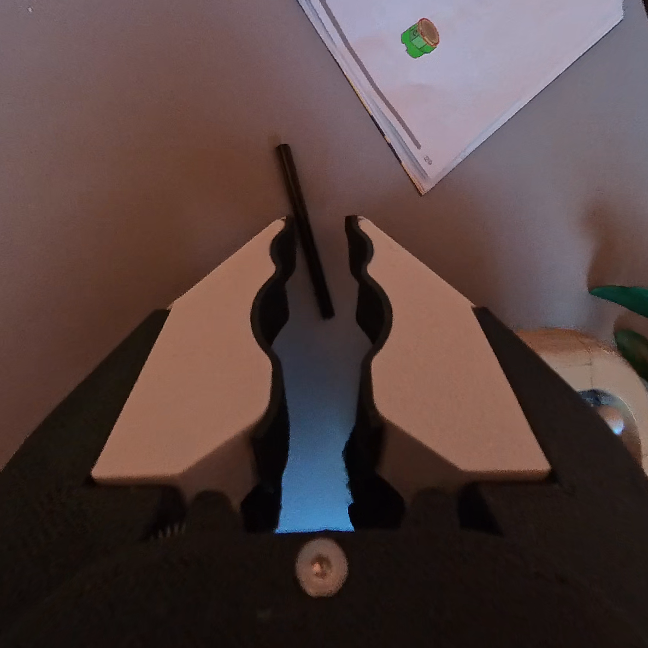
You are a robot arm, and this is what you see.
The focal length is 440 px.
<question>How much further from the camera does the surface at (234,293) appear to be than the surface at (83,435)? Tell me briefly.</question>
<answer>Estimated 2.7 centimetres.</answer>
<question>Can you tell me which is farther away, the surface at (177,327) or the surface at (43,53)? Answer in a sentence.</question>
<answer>The surface at (43,53) is further away.</answer>
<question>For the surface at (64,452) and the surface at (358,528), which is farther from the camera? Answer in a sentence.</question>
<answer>That would be the surface at (358,528).</answer>
